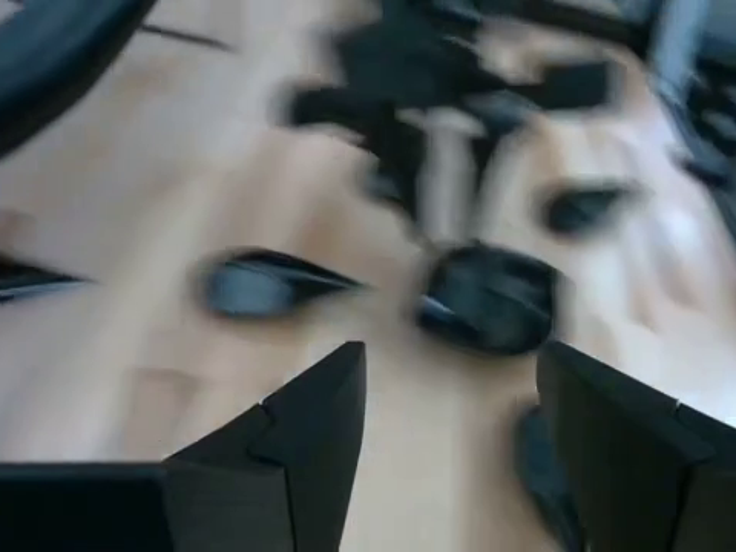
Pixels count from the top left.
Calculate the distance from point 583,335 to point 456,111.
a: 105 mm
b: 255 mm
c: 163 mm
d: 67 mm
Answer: c
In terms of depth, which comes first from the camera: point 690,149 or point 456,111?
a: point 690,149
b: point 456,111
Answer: b
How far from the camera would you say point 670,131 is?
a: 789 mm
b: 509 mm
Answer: b
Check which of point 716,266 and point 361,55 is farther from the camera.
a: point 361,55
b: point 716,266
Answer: b
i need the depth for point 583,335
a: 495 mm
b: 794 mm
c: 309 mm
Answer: c
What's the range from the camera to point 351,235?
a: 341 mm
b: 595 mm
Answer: a
